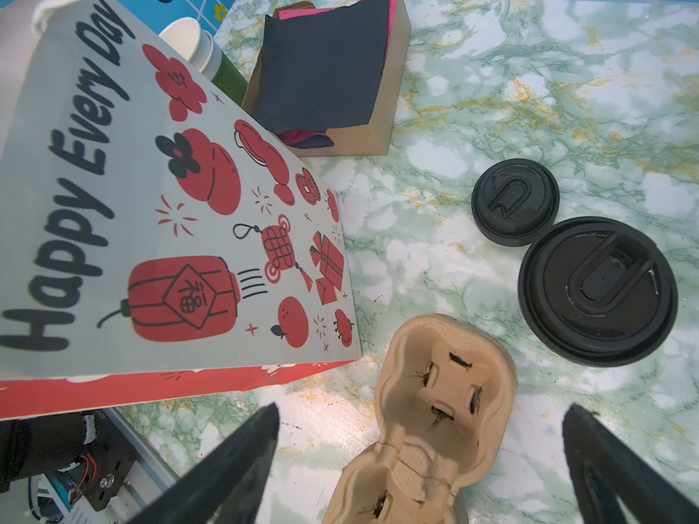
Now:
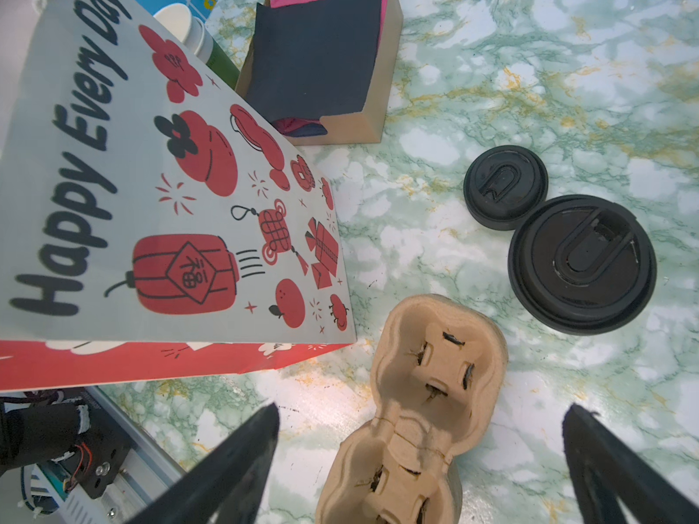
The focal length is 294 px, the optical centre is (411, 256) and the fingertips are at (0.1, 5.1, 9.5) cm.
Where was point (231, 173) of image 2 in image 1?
[234, 191]
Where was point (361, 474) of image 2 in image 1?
[364, 501]
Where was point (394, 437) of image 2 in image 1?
[398, 464]
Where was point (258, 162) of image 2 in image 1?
[262, 177]
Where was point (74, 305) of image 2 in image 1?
[64, 339]
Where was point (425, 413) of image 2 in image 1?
[430, 440]
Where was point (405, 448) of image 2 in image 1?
[409, 477]
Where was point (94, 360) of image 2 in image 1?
[91, 387]
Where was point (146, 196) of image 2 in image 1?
[144, 219]
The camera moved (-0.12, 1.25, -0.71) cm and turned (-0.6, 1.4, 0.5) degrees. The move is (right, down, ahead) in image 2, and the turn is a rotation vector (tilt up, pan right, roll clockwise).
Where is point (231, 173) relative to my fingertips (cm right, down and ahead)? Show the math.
In image 1: (234, 191)
Lens distortion: small, but non-square pixels can throw off triangulation
Estimated depth ≈ 21.9 cm
Right of the camera ≈ -13.5 cm
Down from the camera ≈ -5.8 cm
From the fingertips = (right, down, depth) - fingertips = (-13.5, -5.8, 21.9) - (0.1, 5.1, 9.5) = (-13.6, -10.9, 12.4) cm
Between the fingers? no
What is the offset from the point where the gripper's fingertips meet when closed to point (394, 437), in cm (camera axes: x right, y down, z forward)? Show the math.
In image 1: (398, 464)
Lens distortion: small
With the camera's turn undone = (398, 464) rotated by (0.6, -1.4, -0.5) degrees = (393, 460)
Disparity in y = 460 - 437 = 23 px
Pixels from centre = 460 - 256 = 204 px
Depth = (focal length · move down - pixels from centre · move ahead) / disparity = (294 · 1.25 - 204 · (-0.71)) / 23 = (367.5 - (-144.84)) / 23 = 512.34 / 23 = 22.3 cm
Right of the camera ≈ -1.3 cm
Down from the camera ≈ 12.8 cm
From the fingertips = (right, down, depth) - fingertips = (-1.3, 12.8, 22.3) - (0.1, 5.1, 9.5) = (-1.4, 7.7, 12.8) cm
Between the fingers? no
